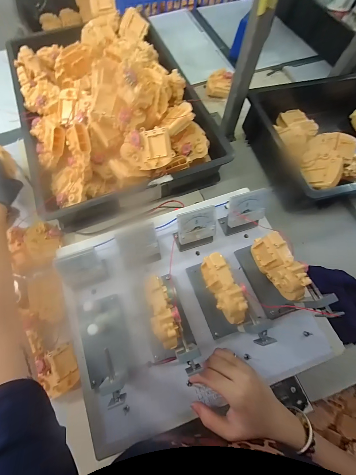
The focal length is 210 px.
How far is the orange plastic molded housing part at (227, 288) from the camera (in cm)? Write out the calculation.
Endpoints: (208, 255), (242, 323)
True size ≈ 10.8 cm
Size in the image = √((242 - 208)² + (323 - 255)²) = 76 px
Distance = focal length · true size / size in the image = 210 · 10.8 / 76 = 29.8 cm
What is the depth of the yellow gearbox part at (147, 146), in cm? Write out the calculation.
Endpoints: (120, 154), (175, 154)
True size ≈ 10.7 cm
Size in the image = 175 - 120 = 55 px
Distance = focal length · true size / size in the image = 210 · 10.7 / 55 = 40.9 cm
